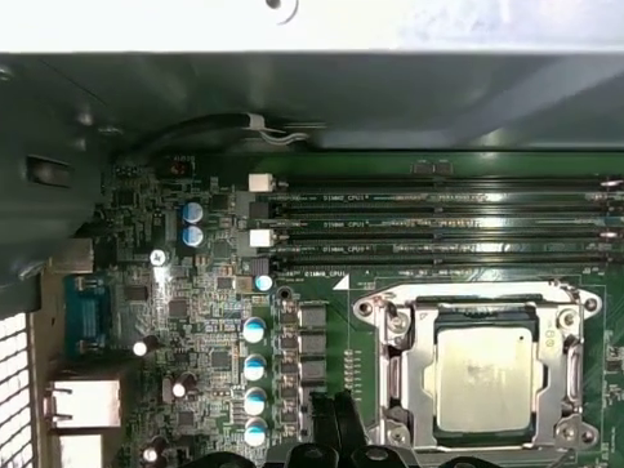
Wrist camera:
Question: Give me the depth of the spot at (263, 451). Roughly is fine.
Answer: 209 mm

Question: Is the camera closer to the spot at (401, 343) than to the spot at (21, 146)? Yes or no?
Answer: No

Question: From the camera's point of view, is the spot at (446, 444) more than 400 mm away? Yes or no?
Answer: No

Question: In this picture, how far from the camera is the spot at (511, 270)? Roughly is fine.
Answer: 211 mm

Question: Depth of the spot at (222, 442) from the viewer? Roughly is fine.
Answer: 210 mm

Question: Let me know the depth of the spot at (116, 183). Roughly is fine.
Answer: 205 mm

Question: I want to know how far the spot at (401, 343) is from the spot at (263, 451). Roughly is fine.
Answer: 73 mm

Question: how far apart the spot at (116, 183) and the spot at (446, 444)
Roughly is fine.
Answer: 172 mm

